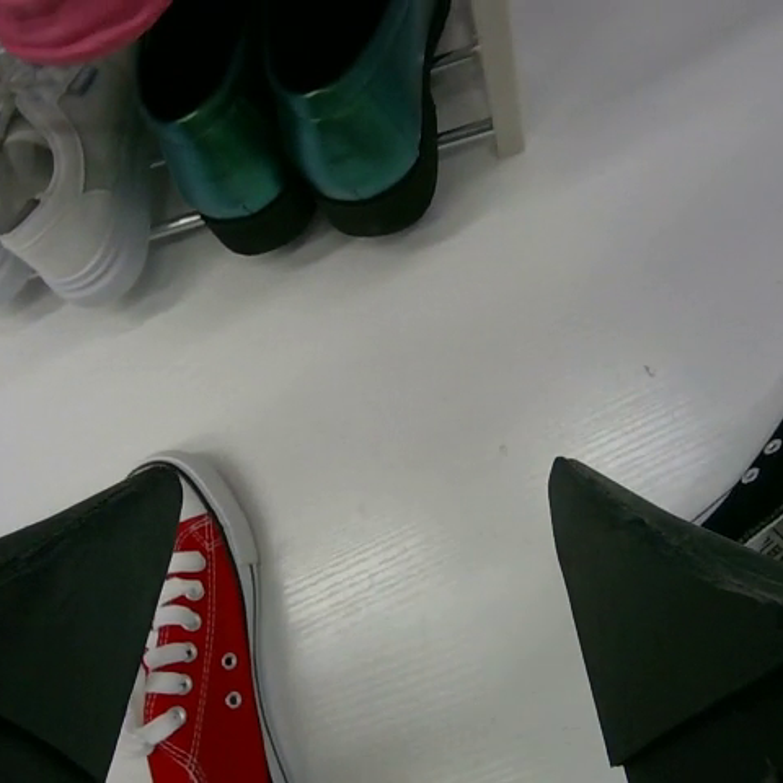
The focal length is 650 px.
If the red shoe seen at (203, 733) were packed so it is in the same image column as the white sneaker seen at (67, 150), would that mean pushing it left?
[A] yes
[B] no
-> A
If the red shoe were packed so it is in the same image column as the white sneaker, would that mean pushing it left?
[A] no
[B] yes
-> B
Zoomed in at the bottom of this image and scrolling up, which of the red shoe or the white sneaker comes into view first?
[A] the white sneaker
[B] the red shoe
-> B
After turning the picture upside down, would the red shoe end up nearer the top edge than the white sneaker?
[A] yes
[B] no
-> A
